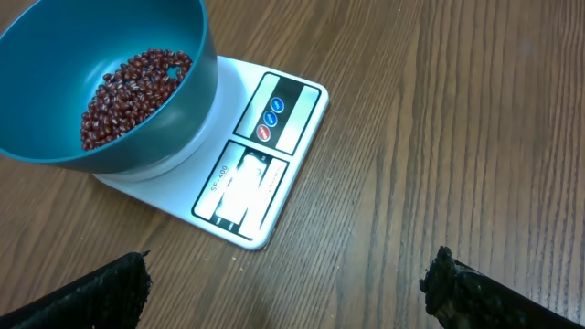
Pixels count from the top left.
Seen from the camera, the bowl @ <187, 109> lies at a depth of 19.0 cm.
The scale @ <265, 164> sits 24.0 cm from the camera.
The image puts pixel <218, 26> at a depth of 33.5 cm.
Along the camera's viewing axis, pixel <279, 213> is 22.9 cm out.
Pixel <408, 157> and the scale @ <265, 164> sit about 11.6 cm from each other.
